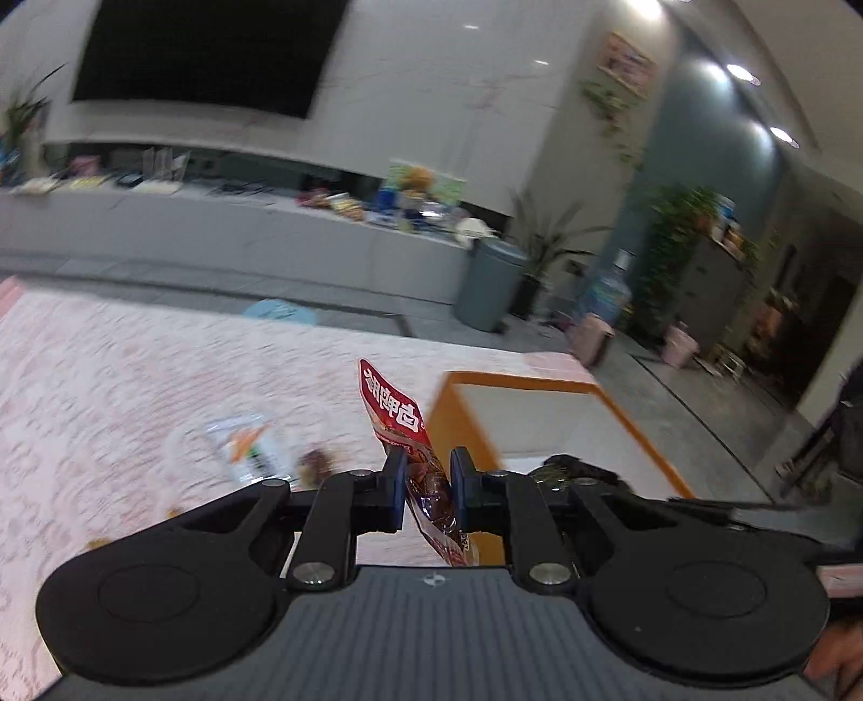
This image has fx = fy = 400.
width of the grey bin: 24 centimeters.
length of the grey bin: 42 centimeters.
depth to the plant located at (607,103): 181 centimeters.
